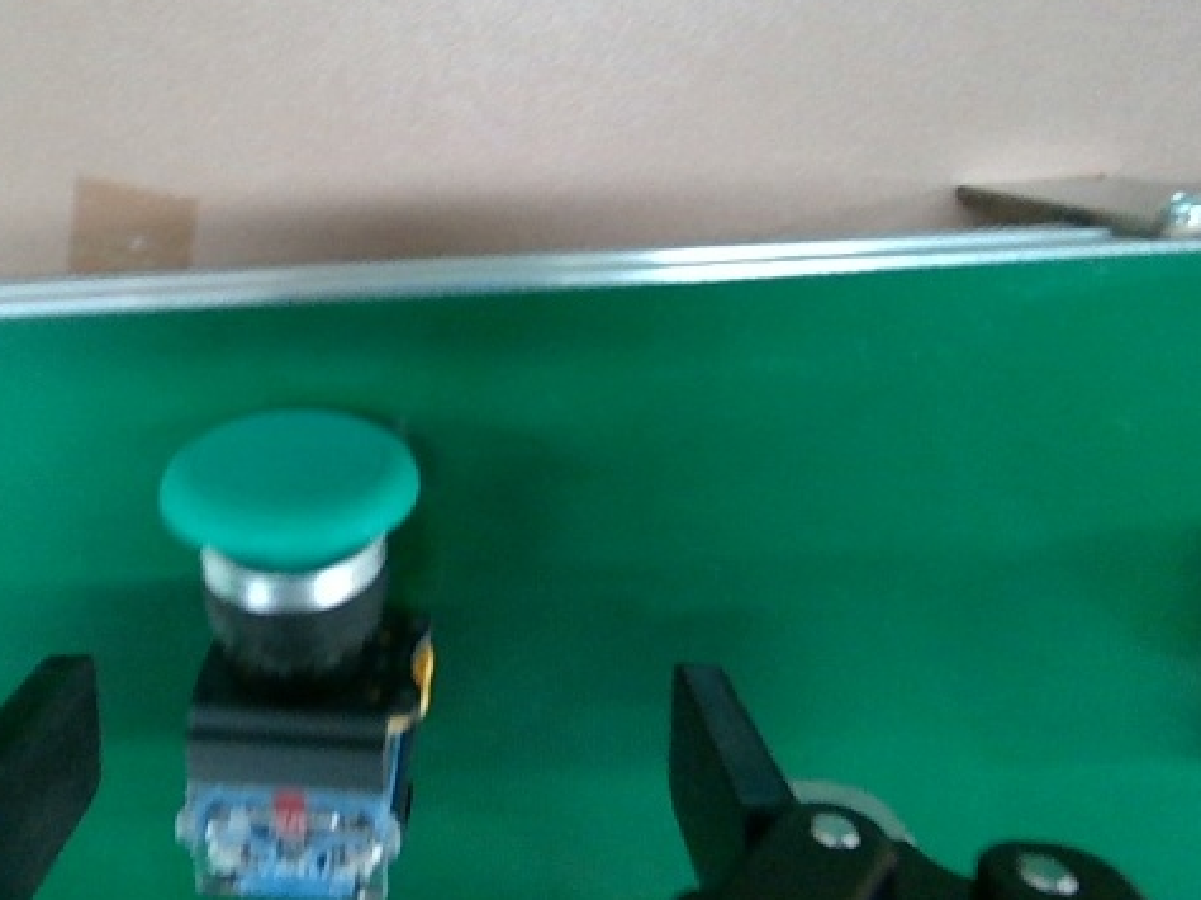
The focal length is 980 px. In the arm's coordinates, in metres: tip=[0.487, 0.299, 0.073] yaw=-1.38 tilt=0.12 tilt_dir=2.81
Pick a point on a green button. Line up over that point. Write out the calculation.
Green button: at (292, 660)
Where the gripper would land: (393, 688)
Error right in the picture ~ -0.014 m
Error up in the picture ~ 0.012 m
Picture right, in the arm's axes = (cos(yaw), sin(yaw)) = (cos(-1.38), sin(-1.38)) = (0.190, -0.982)
Picture up, in the arm's axes = (-sin(yaw), cos(yaw)) = (0.982, 0.190)
Move = error right * picture right + error up * picture up = -0.014 * (0.190, -0.982) + 0.012 * (0.982, 0.190) = (0.009, 0.016) m
Goal = tip + move = (0.487, 0.299) + (0.009, 0.016) = (0.496, 0.315) m
Length of the move = sqrt(0.009**2 + 0.016**2) = 0.018 m
Lined up already (within 0.02 m)? 0.018 < 0.02, so yes
